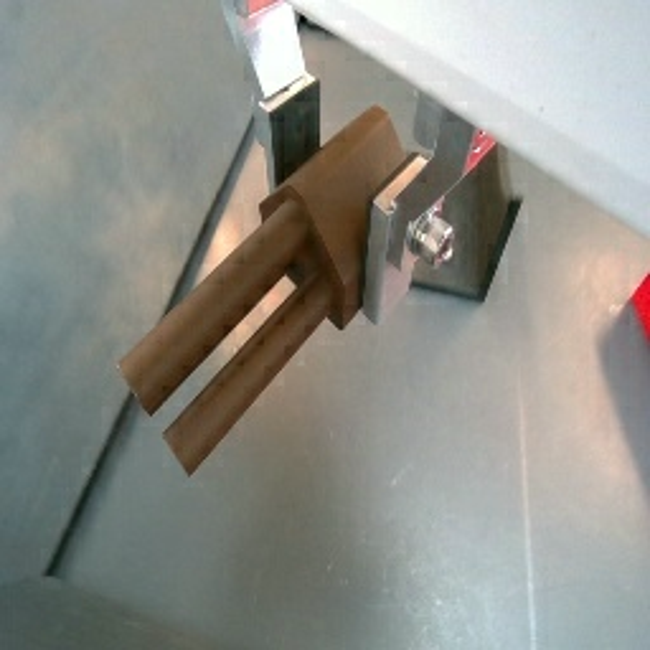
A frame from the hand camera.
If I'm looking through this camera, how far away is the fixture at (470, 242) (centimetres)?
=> Roughly 31.6 centimetres
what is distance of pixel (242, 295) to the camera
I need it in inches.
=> Roughly 4.3 inches
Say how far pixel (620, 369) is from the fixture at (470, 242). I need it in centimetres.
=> Roughly 12.2 centimetres
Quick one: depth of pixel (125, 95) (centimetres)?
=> Roughly 29.9 centimetres
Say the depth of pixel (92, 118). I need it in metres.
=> Roughly 0.277 metres
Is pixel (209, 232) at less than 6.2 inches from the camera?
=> No
